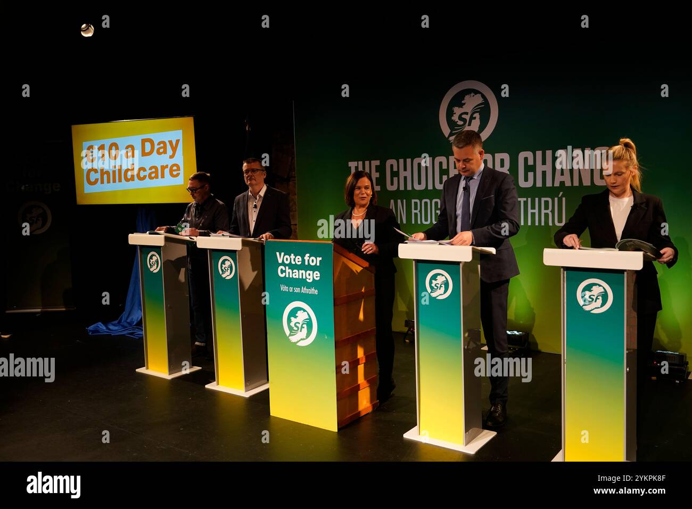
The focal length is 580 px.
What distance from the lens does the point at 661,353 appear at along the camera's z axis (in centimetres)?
427

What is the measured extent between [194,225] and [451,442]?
311 centimetres

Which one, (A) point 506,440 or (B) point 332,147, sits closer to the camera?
(A) point 506,440

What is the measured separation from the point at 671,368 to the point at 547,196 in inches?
65.4

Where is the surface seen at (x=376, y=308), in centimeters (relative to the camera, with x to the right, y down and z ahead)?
(21, 36, 392)

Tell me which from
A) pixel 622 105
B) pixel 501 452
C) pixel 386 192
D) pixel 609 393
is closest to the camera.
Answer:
pixel 609 393

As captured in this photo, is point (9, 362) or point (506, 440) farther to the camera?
point (9, 362)

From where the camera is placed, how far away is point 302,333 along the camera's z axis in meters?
3.58

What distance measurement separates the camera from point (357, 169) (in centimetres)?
617

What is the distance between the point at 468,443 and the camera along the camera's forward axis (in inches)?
125

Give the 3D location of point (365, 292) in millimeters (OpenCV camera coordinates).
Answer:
(128, 241, 3748)

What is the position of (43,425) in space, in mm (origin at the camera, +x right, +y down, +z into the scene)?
(-1936, 1097, 3740)

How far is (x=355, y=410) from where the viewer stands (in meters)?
3.68

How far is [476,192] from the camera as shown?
11.0 feet

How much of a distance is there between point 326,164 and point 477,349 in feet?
12.0

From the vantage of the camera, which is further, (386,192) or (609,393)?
(386,192)

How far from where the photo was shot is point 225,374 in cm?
434

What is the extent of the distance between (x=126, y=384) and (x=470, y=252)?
303 cm

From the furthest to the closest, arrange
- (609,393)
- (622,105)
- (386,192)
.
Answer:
(386,192), (622,105), (609,393)

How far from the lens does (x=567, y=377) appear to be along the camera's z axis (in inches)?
108

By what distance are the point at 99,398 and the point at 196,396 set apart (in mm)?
701

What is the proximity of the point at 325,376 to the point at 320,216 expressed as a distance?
324cm

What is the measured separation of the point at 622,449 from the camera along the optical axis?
2.64 m
